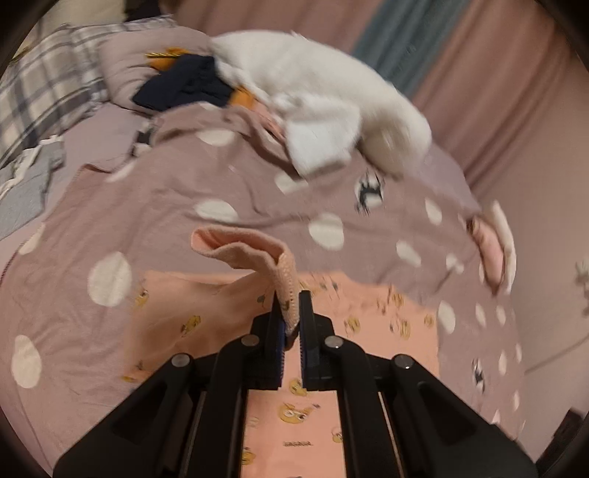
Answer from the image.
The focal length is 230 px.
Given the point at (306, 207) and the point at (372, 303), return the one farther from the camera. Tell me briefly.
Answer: The point at (306, 207) is deeper.
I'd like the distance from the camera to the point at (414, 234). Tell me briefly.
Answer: It's about 492 mm away.
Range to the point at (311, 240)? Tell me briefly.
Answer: Looks like 365 mm.
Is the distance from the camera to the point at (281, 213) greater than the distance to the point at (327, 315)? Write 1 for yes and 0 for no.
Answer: 1
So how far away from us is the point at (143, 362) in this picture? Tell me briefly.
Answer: 168 mm from the camera.
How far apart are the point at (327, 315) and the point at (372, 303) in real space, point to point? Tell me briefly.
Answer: Best guess: 87 mm.
